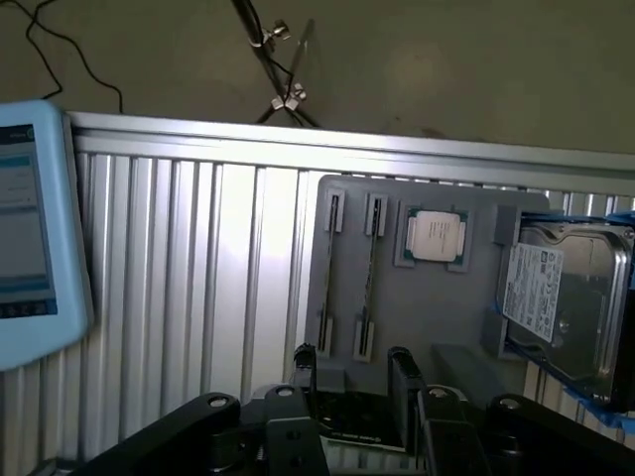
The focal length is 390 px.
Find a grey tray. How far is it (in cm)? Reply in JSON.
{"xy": [466, 317], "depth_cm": 35.3}
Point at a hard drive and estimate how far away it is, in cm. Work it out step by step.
Pixel: (556, 297)
Edges: (566, 223), (566, 384)
Size in pixels = 384 - 223 = 161 px
Physical size ≈ 10.2 cm
Depth = focal length · physical size / size in pixels = 390 · 10.2 / 161 = 24.7 cm
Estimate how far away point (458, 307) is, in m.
0.35
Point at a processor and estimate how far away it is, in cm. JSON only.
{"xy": [435, 236], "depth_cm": 33.4}
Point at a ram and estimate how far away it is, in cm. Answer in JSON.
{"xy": [369, 273], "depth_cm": 34.6}
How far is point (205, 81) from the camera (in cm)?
120.4
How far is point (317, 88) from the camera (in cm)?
118.9
